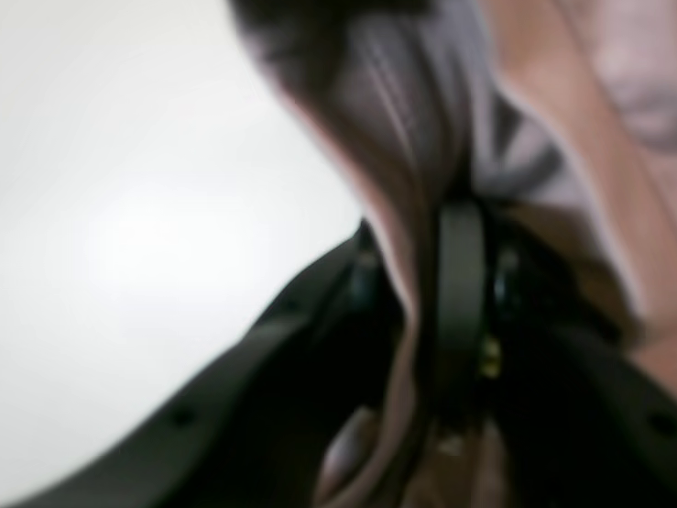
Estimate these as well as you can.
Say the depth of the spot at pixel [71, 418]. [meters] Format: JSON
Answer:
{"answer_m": 0.161}
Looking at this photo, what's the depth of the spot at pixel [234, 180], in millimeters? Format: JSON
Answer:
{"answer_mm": 144}
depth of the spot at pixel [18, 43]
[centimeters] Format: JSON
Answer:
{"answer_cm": 15.5}
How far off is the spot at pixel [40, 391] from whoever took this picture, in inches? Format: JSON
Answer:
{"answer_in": 6.4}
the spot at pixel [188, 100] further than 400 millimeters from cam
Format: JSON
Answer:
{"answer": false}
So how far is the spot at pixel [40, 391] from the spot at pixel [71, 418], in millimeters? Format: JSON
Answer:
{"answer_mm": 12}
